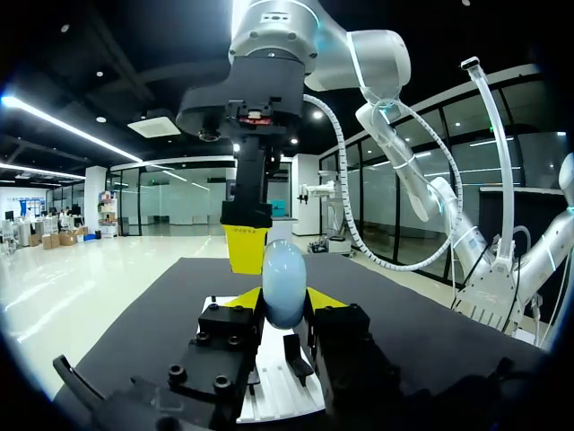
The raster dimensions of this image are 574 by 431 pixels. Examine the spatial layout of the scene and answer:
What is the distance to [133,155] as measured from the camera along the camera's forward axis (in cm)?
396.5

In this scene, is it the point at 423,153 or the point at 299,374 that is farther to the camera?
the point at 423,153

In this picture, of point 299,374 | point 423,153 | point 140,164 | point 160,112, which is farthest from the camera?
point 140,164

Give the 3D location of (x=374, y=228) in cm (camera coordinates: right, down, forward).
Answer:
(151.6, 17.6, 316.0)

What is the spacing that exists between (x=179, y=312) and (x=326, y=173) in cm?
406.2

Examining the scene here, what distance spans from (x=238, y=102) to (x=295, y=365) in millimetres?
263

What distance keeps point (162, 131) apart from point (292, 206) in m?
3.636

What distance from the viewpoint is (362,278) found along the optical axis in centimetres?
50.4

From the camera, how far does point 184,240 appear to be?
13.005ft

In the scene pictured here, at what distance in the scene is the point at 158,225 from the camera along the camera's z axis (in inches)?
173.85

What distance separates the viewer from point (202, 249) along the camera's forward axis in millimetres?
3261

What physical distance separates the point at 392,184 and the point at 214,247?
343.3 centimetres

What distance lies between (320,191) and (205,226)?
3.168 m

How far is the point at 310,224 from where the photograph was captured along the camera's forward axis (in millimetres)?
4810

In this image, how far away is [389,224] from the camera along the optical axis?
2779 millimetres

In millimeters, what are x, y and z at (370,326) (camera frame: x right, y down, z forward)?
(142, 190, 272)

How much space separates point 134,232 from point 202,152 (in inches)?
125.42

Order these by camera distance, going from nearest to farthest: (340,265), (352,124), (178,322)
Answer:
1. (178,322)
2. (340,265)
3. (352,124)

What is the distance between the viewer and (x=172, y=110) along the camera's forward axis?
274.5 cm

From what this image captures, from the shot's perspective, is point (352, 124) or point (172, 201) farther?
point (172, 201)

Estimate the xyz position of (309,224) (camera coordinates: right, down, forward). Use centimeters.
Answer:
(50.5, 13.6, 480.7)

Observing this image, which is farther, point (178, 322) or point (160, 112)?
point (160, 112)

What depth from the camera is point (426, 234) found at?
6.905 ft
